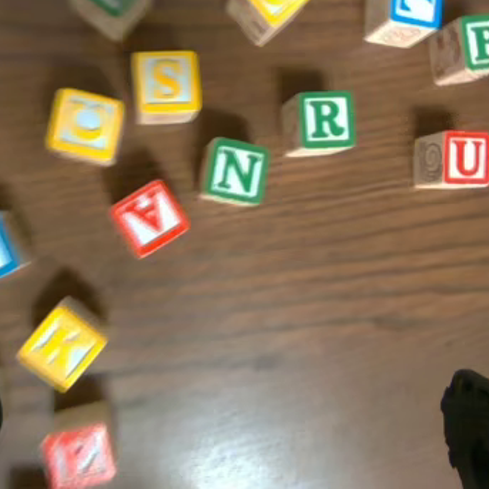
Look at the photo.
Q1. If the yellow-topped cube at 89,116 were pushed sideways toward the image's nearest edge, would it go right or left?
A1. Left.

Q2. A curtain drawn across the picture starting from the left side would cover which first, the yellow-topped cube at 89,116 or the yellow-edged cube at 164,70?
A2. The yellow-topped cube.

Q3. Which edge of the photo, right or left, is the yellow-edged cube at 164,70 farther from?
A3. Right.

